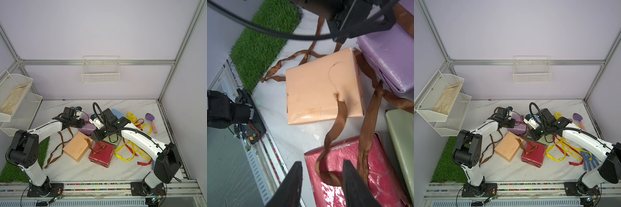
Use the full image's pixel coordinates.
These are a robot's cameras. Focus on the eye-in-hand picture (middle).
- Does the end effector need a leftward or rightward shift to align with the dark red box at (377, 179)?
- Should be right.
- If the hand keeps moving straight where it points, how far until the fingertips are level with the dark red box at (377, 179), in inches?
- Around 1.6in forward.
